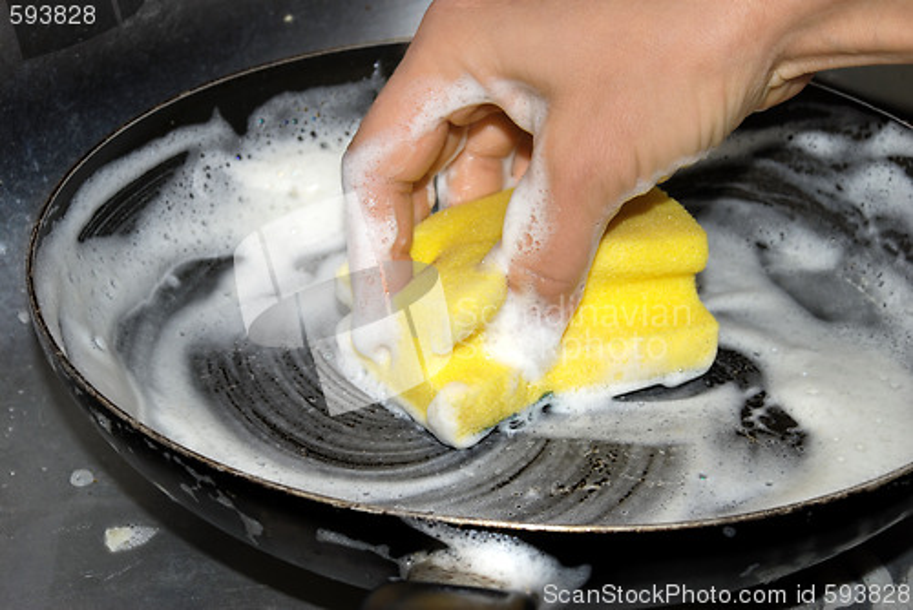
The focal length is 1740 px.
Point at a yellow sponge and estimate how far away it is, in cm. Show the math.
Position in the image: (598, 335)
Edges: (367, 364), (703, 265)
Size in pixels = √((703 − 367)² + (364 − 265)²) = 350 px
Physical size ≈ 9.5 cm
Depth = focal length × physical size / size in pixels = 1740 × 9.5 / 350 = 47.2 cm
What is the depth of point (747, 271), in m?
0.529
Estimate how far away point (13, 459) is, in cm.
48.5
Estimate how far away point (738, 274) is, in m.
0.527
